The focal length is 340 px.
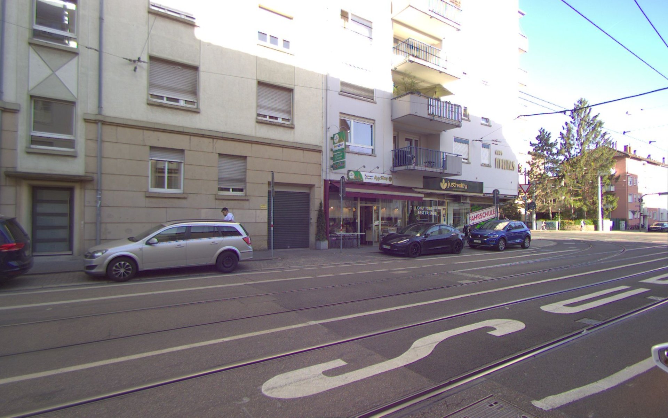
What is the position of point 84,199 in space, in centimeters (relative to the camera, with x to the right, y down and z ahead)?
(-847, -40, 1151)

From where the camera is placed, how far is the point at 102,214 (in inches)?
464

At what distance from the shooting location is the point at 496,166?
2499 centimetres

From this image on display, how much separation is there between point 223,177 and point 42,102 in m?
7.06

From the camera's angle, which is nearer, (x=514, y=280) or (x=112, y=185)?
(x=514, y=280)

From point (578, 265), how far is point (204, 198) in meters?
13.2

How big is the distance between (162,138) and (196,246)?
17.4 feet

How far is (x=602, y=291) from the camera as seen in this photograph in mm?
6858

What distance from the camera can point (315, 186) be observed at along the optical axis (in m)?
16.5

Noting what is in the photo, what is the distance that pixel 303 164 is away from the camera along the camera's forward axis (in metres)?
16.1

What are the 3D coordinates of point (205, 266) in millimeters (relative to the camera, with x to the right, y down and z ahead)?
(-4057, 1631, 10572)

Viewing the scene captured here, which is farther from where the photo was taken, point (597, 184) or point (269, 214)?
point (597, 184)

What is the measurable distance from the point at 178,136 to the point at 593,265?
14917mm

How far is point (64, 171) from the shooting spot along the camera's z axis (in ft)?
36.8

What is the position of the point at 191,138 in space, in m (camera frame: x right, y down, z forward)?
(-5.67, -2.72, 13.37)

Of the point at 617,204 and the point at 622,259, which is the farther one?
the point at 617,204

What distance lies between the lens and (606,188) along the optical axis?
195 feet

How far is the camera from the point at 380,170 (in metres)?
18.8

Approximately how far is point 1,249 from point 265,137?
942cm

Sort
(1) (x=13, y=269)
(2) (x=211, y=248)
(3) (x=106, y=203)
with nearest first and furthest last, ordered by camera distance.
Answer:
(1) (x=13, y=269), (2) (x=211, y=248), (3) (x=106, y=203)

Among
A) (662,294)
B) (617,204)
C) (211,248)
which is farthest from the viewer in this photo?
(617,204)

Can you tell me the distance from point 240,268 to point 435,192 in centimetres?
1600

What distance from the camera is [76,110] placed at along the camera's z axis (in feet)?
37.5
